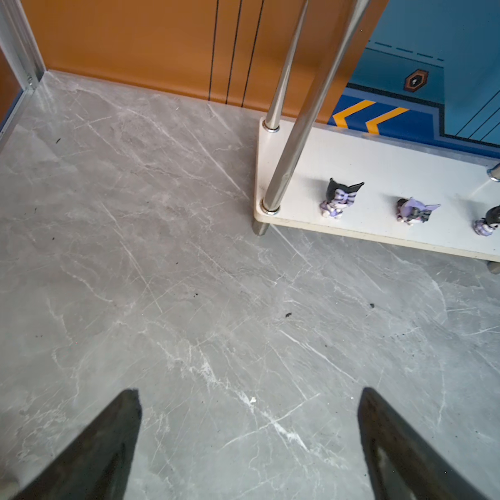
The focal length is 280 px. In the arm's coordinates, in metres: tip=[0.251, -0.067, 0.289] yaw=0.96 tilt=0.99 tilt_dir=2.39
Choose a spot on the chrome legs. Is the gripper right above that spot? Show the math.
Chrome legs: at (294, 143)
Spot straight below the gripper: (195, 410)
Offset right in the image ~ 0.074 m
Offset up in the image ~ 0.235 m
Image right, in the arm's axes = (cos(yaw), sin(yaw)) = (cos(0.96), sin(0.96)) = (0.574, 0.819)
Image up, in the arm's axes = (-sin(yaw), cos(yaw)) = (-0.819, 0.574)
Move = offset right * image right + offset up * image up = 0.074 * (0.574, 0.819) + 0.235 * (-0.819, 0.574) = (-0.150, 0.195) m
New position = tip + move = (0.251, -0.067) + (-0.150, 0.195) = (0.101, 0.128) m
Length of the move = sqrt((-0.150)**2 + 0.195**2) = 0.246 m
Lined up (within 0.02 m)? 0.246 >= 0.02, so no
